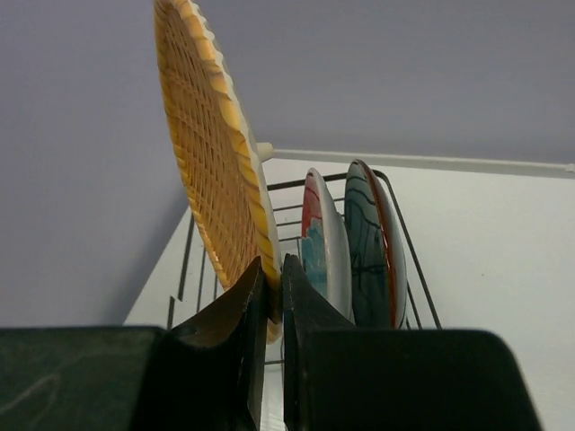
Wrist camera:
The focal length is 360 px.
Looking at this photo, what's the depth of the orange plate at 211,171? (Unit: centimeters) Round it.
21 cm
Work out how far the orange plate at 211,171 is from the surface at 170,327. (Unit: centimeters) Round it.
34 cm
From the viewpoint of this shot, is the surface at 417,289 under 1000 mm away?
yes
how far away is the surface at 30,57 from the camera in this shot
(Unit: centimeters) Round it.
37 cm
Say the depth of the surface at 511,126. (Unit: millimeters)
523 mm
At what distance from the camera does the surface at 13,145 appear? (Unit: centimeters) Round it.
36 cm
